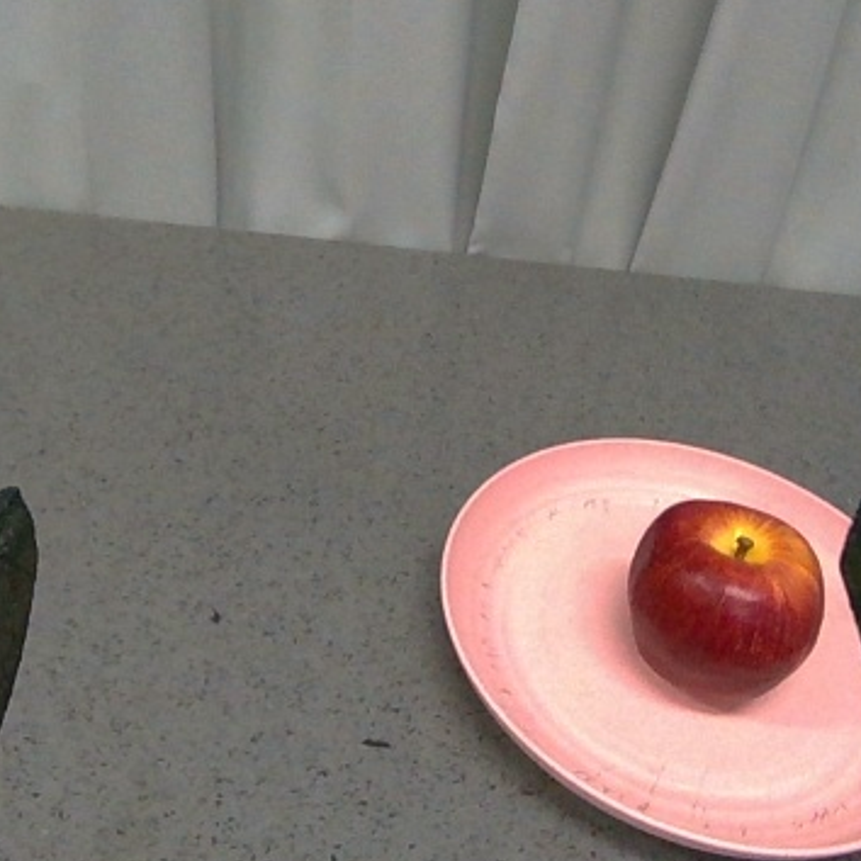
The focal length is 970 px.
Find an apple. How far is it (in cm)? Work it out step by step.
Location: (723, 575)
Endpoints: (700, 694), (748, 505)
Span in the image = sqrt((748 - 700)^2 + (694 - 505)^2) = 195 px
Real span: about 8.2 cm
Distance from the camera = focal length * real span / span in the image = 970 * 8.2 / 195 = 40.8 cm
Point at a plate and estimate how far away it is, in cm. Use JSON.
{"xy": [789, 777], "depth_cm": 39.2}
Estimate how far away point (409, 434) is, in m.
0.570
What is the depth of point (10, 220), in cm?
76.4
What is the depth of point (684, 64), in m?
0.673
